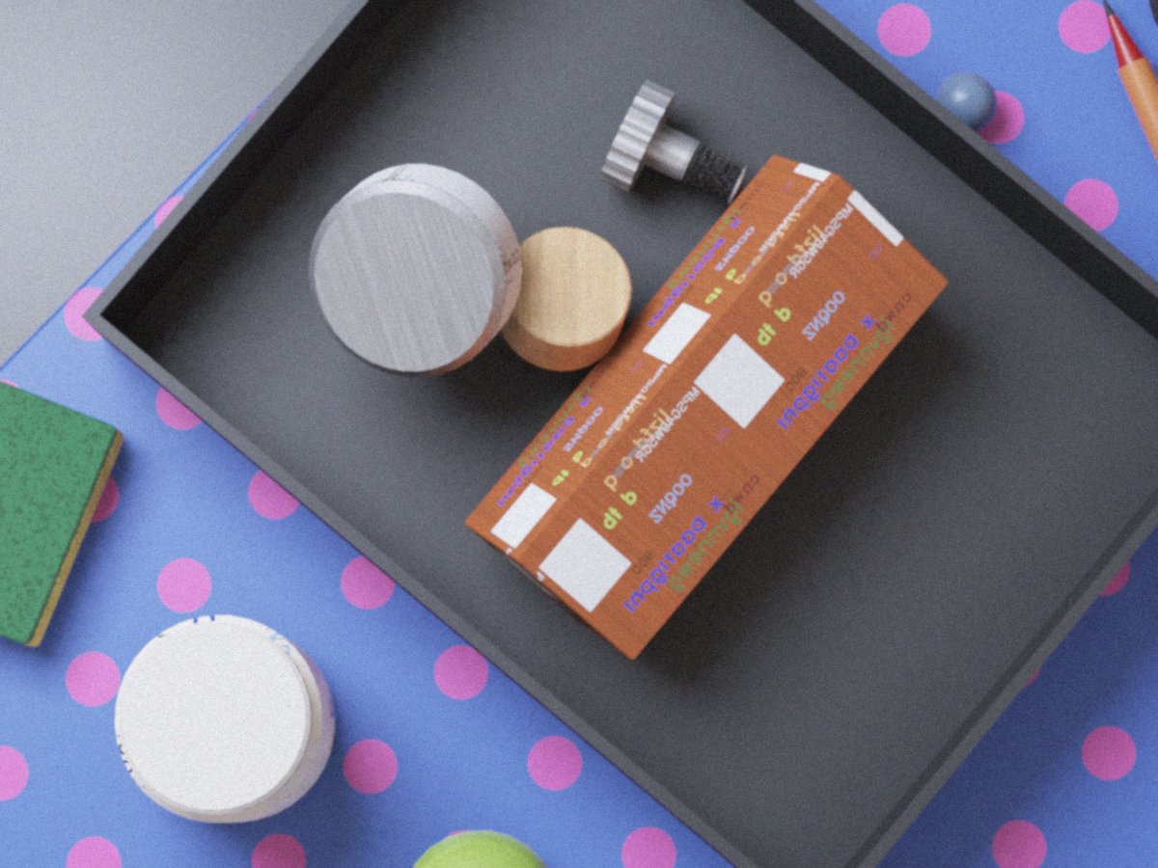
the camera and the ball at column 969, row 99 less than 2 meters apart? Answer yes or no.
Yes.
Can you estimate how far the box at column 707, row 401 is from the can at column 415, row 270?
They're about 0.13 meters apart.
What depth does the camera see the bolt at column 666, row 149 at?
About 1.61 meters.
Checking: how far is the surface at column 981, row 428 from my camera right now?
It's 1.63 meters away.
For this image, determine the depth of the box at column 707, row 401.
Maybe 1.54 meters.
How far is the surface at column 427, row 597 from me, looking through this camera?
That's 1.55 meters.
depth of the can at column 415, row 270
The can at column 415, row 270 sits about 1.54 meters away.
